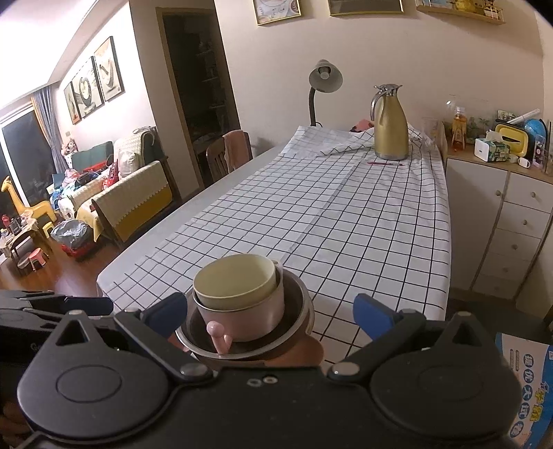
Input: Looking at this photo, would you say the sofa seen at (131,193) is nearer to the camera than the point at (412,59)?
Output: No.
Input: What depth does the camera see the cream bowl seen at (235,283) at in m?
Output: 0.36 m.
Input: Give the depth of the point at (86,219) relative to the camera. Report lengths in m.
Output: 2.09 m.
